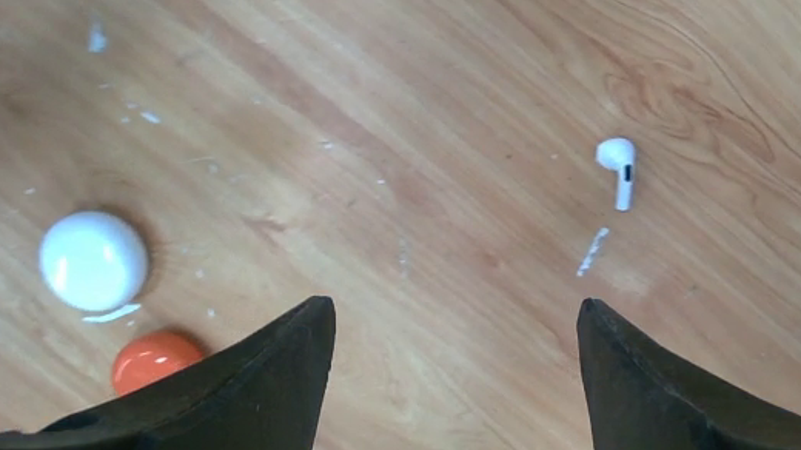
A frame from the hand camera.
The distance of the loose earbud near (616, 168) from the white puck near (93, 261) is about 0.25 meters.
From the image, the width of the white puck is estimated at 0.05 meters.
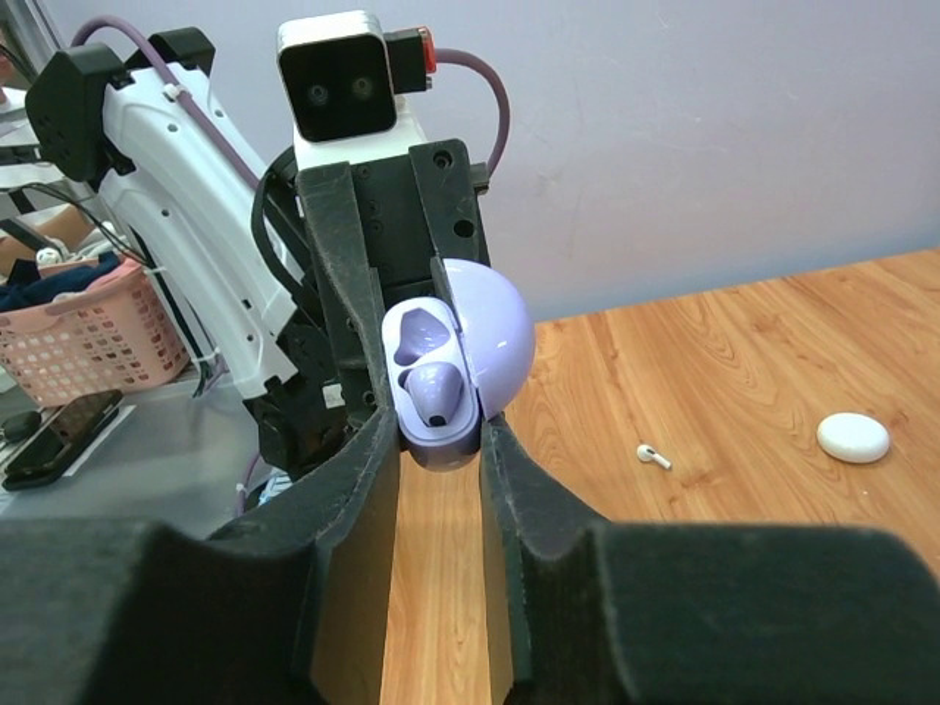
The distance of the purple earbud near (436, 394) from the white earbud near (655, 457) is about 0.41 meters.
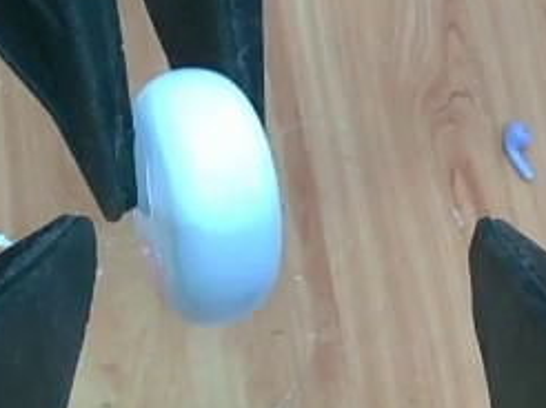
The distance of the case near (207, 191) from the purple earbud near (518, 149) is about 0.36 meters.
